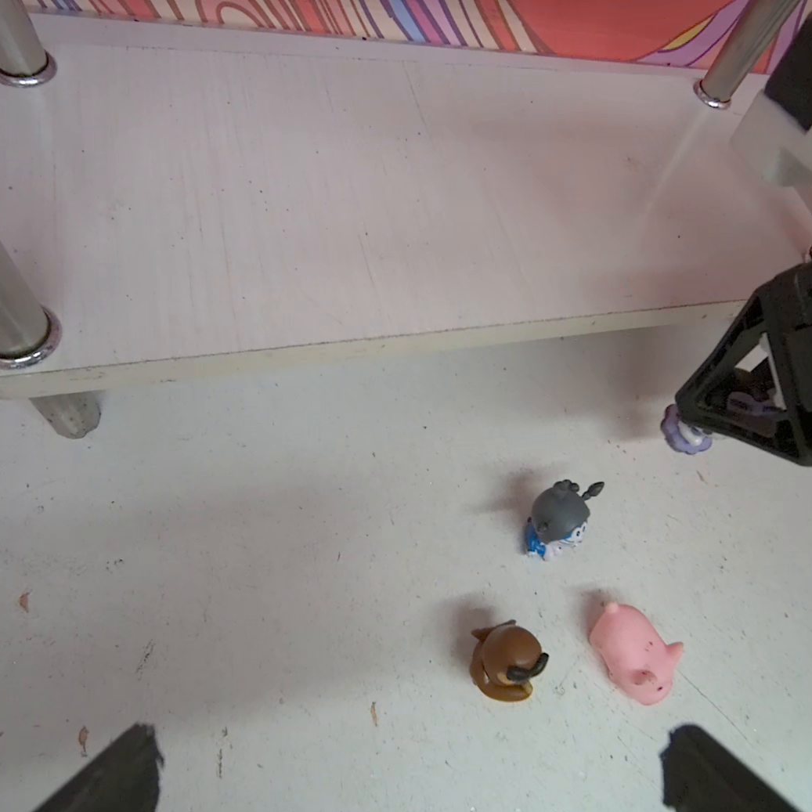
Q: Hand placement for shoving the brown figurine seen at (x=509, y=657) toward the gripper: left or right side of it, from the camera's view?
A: right
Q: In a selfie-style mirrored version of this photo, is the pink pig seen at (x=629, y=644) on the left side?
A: yes
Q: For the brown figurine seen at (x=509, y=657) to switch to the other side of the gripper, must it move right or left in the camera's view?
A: left
